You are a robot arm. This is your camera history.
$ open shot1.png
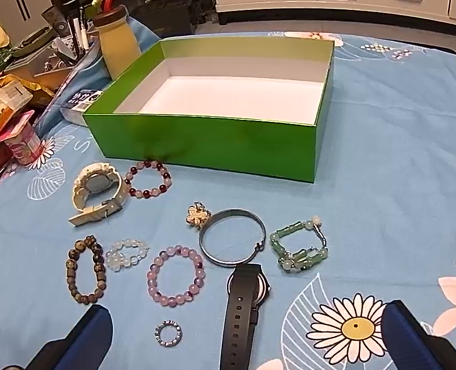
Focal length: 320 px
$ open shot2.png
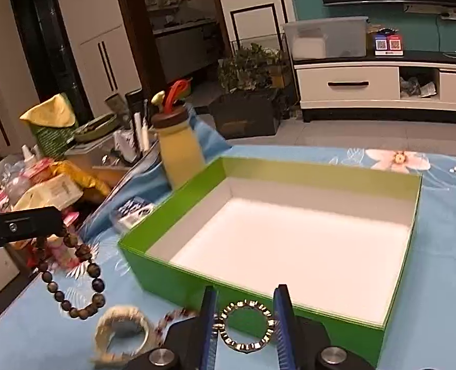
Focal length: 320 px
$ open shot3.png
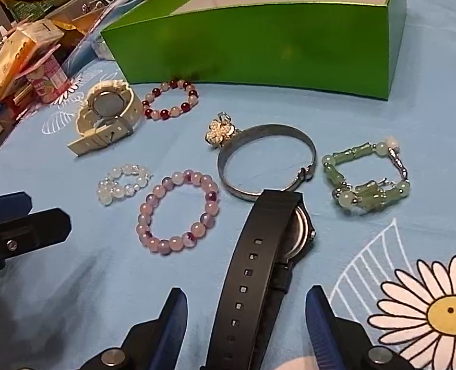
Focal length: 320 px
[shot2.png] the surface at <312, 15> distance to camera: 182.8cm.
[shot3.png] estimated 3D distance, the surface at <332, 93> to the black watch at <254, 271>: 16.2cm.
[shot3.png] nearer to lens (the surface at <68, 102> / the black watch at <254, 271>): The black watch at <254, 271>.
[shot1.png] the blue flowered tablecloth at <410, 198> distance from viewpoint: 28.8cm.
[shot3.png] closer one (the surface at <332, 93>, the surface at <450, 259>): The surface at <450, 259>.
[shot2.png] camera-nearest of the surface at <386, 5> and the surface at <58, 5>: The surface at <386, 5>.
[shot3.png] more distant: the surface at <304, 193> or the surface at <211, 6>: The surface at <211, 6>.
